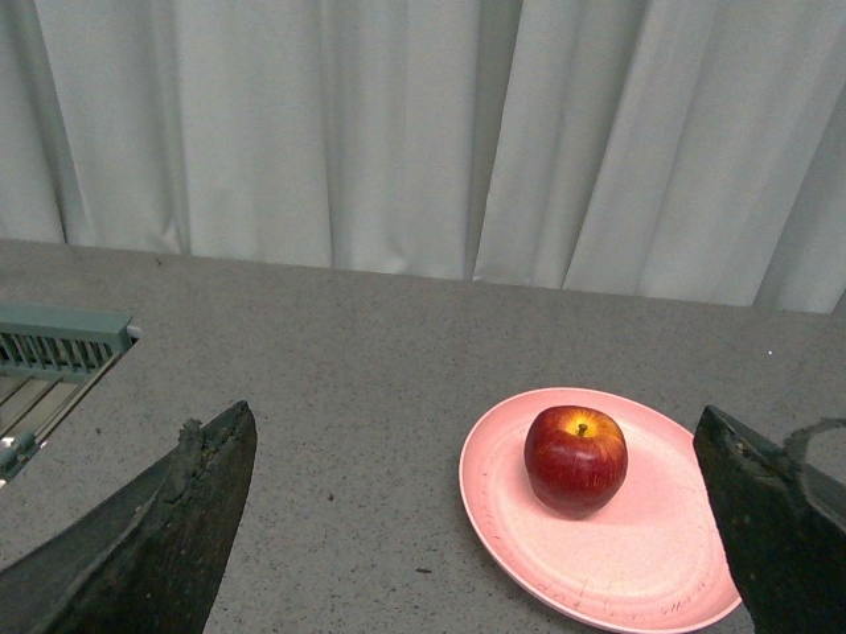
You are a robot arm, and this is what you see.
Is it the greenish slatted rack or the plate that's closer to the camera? plate
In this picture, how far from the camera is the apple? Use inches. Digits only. 14.9
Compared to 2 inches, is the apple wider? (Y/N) Y
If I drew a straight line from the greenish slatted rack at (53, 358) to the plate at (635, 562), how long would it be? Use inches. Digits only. 25.2
